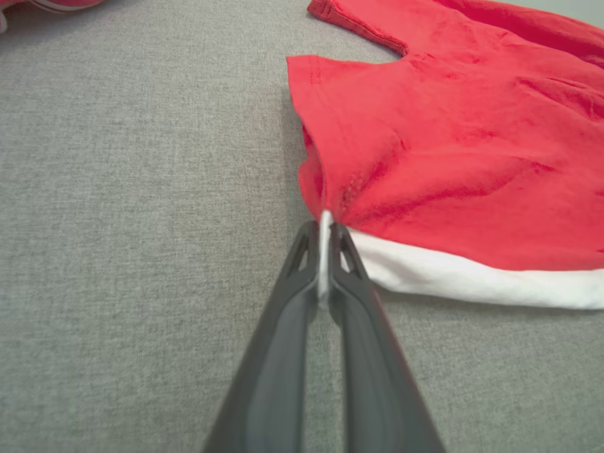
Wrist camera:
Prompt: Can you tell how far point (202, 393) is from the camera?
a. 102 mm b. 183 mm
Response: a

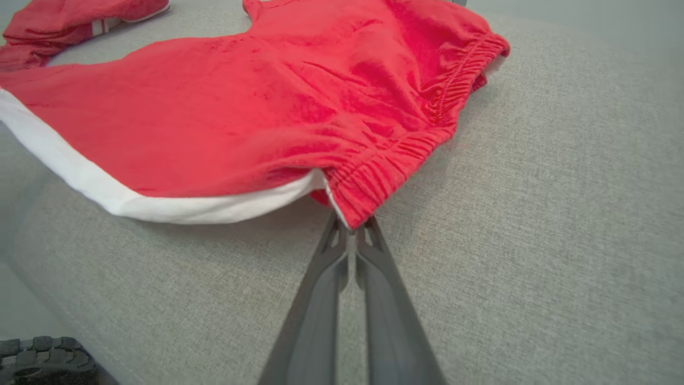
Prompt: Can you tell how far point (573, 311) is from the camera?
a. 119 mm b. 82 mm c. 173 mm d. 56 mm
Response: a

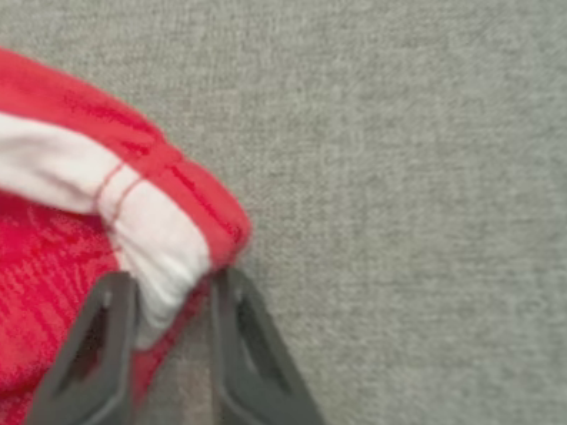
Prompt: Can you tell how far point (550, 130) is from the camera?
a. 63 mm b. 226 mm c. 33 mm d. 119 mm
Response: d

